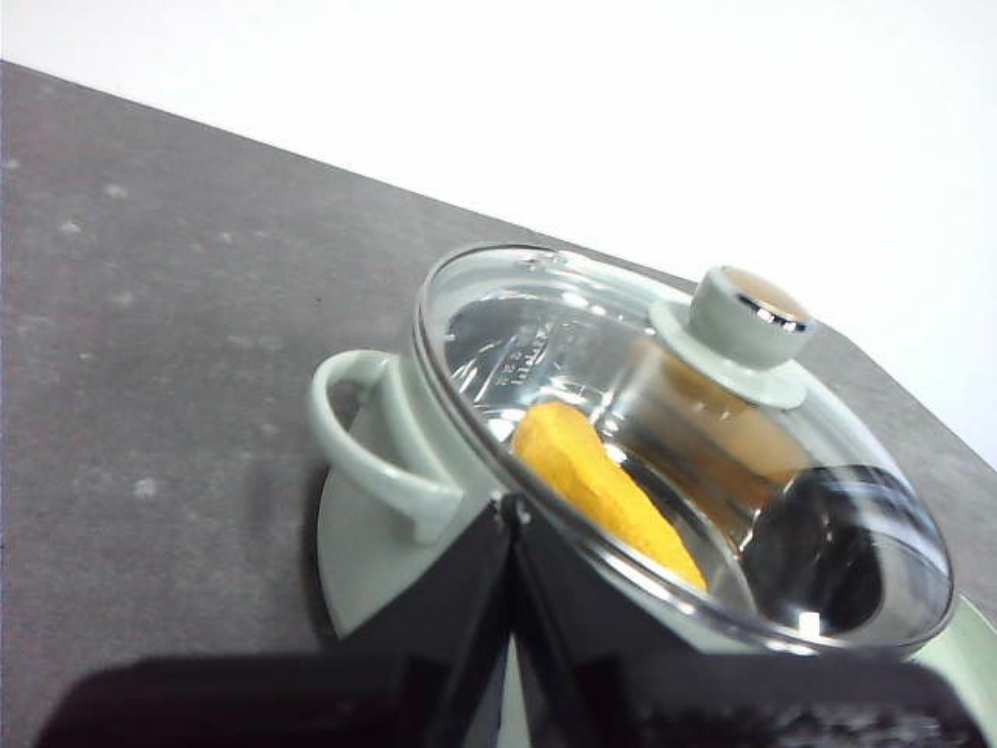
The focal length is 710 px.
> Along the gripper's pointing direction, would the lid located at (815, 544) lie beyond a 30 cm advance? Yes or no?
No
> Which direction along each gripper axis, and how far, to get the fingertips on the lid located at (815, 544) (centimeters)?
14.8 to the right, then 12.5 down, then 17.8 forward
